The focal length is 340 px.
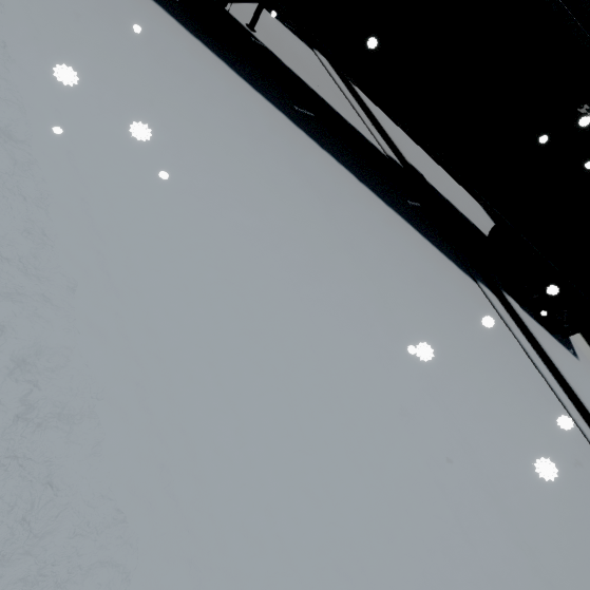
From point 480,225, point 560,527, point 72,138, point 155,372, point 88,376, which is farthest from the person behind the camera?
point 480,225

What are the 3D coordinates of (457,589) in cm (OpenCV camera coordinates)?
(163, 293, 341)

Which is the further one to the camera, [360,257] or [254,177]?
[360,257]

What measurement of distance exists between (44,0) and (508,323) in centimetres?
1021

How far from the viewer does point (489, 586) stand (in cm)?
365

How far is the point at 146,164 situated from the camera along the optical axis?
4.03 meters

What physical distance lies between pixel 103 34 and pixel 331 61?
3772 mm

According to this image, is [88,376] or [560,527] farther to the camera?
[560,527]

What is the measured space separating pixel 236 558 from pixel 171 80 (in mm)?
6170

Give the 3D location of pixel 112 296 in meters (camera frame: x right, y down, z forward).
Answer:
(-1.59, 0.00, 2.99)

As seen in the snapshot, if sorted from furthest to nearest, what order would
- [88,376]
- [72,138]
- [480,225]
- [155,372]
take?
1. [480,225]
2. [72,138]
3. [155,372]
4. [88,376]

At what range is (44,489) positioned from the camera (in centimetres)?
207

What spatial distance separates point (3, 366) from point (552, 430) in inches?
327

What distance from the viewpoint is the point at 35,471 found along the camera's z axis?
208 cm

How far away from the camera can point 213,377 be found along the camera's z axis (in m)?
3.11

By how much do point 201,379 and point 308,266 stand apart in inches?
91.8

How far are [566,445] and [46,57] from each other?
403 inches

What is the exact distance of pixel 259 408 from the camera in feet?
10.5

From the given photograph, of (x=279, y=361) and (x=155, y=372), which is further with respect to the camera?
(x=279, y=361)

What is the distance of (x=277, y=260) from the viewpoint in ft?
14.6

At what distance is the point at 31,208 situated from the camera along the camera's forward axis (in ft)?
9.60

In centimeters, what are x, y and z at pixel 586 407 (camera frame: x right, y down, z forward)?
(643, 248, 735)

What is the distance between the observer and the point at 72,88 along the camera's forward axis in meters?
3.99
